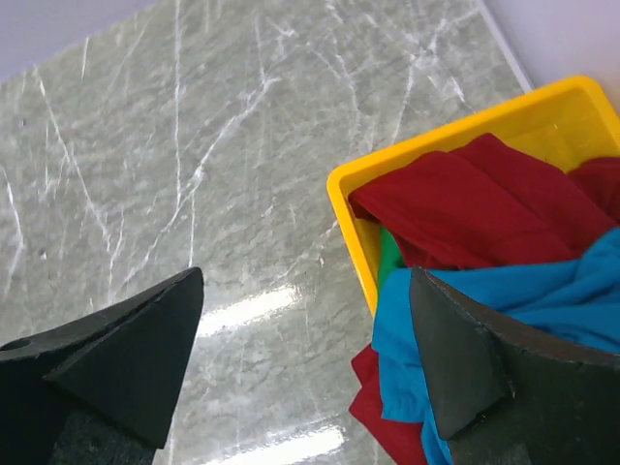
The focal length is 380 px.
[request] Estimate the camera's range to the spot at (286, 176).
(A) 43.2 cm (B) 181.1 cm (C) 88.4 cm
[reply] (A) 43.2 cm
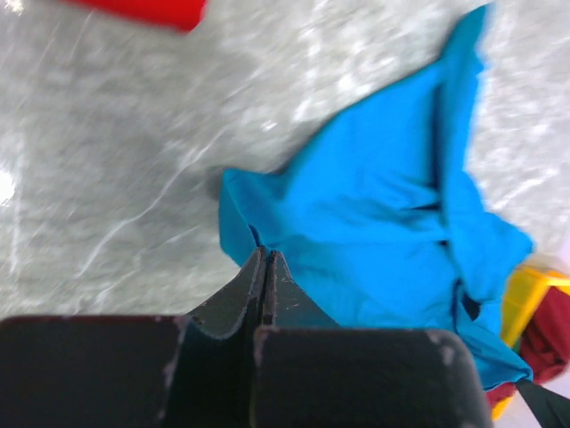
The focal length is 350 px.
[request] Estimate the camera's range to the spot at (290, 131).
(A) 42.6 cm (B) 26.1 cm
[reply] (B) 26.1 cm
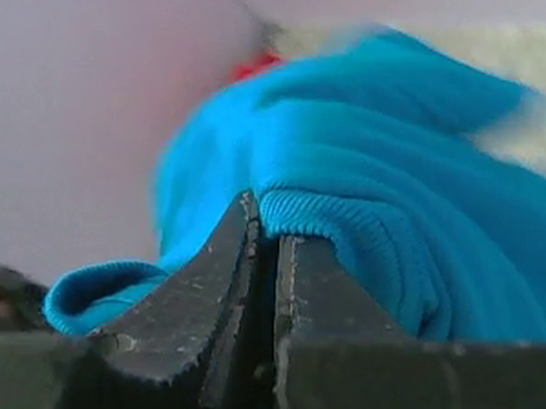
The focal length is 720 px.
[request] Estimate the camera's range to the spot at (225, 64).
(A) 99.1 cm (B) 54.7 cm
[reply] (A) 99.1 cm
